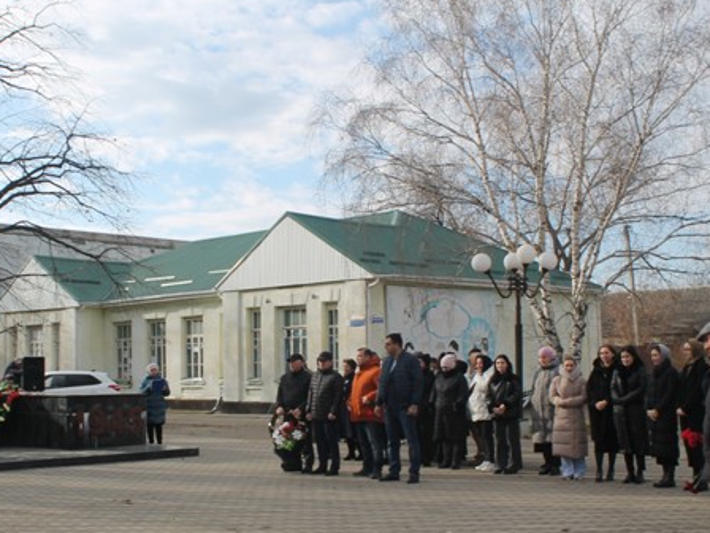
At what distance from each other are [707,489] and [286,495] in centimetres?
496

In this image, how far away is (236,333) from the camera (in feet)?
127

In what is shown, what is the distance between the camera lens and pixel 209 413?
38.4m

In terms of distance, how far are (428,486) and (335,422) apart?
2.01 m

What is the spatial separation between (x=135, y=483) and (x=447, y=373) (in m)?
4.65

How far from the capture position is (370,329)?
33.9 meters

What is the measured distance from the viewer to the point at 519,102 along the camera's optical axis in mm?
24529

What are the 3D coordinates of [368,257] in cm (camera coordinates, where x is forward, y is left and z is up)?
(3486, -43, 28)

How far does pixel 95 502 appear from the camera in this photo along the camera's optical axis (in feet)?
37.6

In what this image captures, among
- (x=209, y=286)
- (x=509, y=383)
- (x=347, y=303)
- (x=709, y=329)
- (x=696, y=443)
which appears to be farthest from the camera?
(x=209, y=286)

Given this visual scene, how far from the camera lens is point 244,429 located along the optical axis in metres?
28.4

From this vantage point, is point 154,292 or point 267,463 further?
point 154,292

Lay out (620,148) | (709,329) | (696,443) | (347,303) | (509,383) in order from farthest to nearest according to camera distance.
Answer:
(347,303), (620,148), (509,383), (696,443), (709,329)

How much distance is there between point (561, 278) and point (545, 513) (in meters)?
29.4

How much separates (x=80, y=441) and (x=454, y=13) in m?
13.8

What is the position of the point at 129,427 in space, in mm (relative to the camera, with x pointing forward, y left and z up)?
(17995, 3868, -2755)

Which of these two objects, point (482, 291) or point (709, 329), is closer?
point (709, 329)

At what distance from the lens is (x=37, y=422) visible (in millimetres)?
17903

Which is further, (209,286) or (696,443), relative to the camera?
(209,286)

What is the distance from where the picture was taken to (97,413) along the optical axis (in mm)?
17534

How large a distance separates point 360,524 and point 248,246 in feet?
115

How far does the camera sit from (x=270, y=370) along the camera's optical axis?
37.6 meters

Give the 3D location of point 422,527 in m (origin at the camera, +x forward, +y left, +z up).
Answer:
(9.73, -0.62, -2.40)
